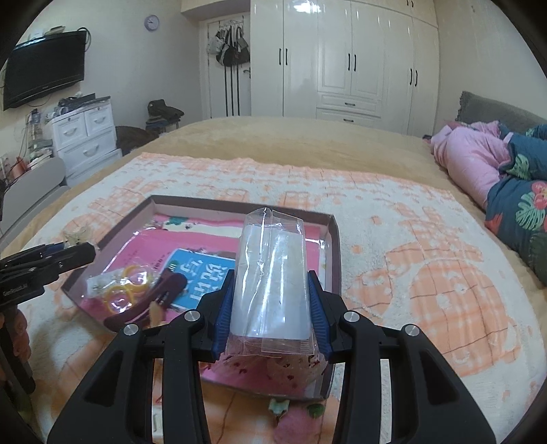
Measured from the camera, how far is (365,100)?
1.970m

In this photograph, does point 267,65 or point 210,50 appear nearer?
point 267,65

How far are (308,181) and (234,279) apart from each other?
35.7 centimetres

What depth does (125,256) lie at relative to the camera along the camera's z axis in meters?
0.249

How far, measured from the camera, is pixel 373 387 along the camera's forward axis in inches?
1.57

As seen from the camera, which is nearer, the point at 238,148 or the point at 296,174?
the point at 296,174

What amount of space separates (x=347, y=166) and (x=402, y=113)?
2.269 m

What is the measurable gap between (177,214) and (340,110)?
7.989ft

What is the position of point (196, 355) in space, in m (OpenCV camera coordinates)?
(-0.027, 0.047, 0.061)

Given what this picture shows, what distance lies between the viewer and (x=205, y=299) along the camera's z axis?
0.087 metres

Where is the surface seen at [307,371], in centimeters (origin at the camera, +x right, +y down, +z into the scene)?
(2.4, 9.8, 11.3)

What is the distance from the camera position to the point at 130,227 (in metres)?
0.277

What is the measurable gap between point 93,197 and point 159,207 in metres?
0.269

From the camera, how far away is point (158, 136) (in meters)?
1.523

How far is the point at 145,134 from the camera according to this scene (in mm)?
1376

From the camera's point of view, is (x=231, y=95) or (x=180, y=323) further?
(x=231, y=95)

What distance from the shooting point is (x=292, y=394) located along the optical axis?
0.342 ft

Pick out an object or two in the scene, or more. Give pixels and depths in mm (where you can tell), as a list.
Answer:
- empty-looking clear plastic bag [271, 273]
- blue card [201, 276]: 228 mm
- dark red hair clip [152, 297]: 176 mm
- packet [128, 283]: 190 mm
